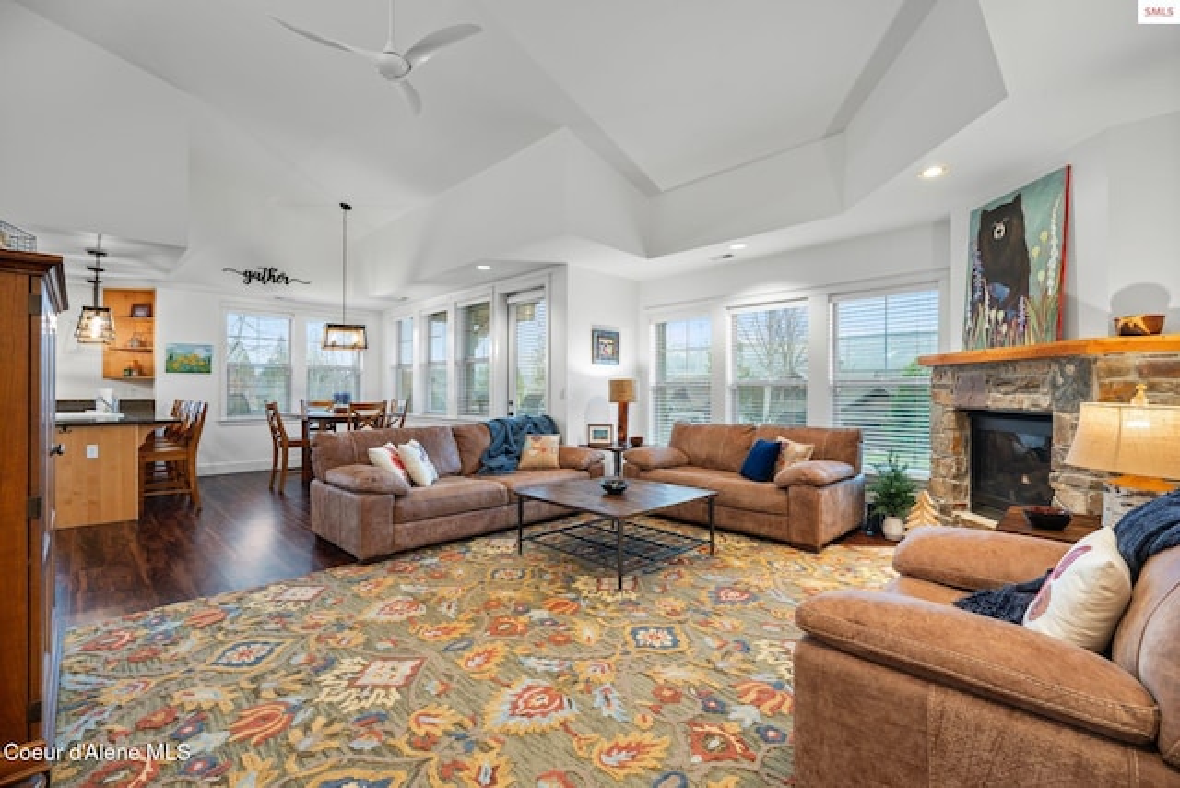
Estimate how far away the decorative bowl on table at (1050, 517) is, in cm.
232.4
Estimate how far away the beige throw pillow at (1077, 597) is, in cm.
125.9
